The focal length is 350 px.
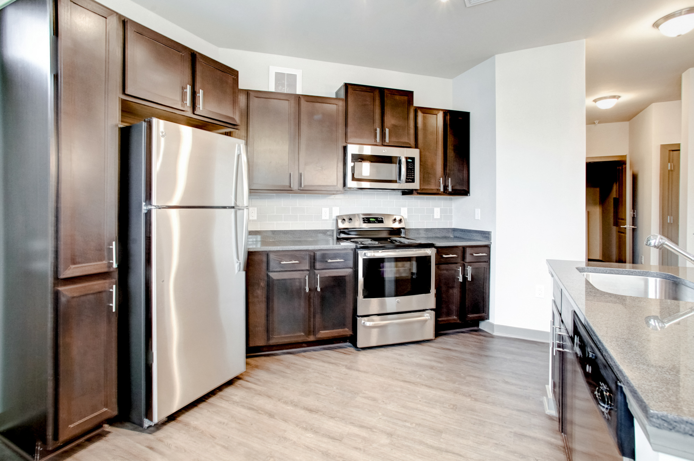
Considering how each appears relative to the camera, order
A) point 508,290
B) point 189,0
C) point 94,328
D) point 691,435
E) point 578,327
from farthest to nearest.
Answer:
point 508,290 > point 189,0 > point 94,328 > point 578,327 > point 691,435

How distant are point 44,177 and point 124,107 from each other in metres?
0.79

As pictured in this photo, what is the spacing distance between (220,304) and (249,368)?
0.69 metres

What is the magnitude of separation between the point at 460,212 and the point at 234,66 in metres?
2.79

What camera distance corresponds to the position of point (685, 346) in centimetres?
79

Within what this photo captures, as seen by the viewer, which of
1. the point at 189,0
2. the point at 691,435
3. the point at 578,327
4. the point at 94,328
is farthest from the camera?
the point at 189,0

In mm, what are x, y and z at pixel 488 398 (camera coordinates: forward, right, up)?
(2266, 901, -1074)

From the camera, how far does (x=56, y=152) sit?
1668mm

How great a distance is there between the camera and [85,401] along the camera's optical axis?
1.82 metres

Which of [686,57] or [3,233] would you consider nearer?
[3,233]

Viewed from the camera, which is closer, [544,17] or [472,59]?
[544,17]

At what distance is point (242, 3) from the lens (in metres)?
2.58

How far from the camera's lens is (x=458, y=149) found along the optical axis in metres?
3.78

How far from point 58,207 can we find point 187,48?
137 centimetres

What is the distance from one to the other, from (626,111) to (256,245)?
226 inches

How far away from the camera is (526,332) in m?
3.35

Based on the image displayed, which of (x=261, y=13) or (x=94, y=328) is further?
(x=261, y=13)

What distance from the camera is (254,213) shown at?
134 inches

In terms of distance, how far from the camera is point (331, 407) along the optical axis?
7.14ft

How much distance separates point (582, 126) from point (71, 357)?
13.5ft

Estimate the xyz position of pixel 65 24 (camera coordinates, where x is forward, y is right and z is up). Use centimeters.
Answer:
(169, -134, 99)

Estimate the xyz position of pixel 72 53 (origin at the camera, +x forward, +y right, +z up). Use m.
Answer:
(1.73, -1.34, 0.86)

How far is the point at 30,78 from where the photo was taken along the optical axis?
1.72 m
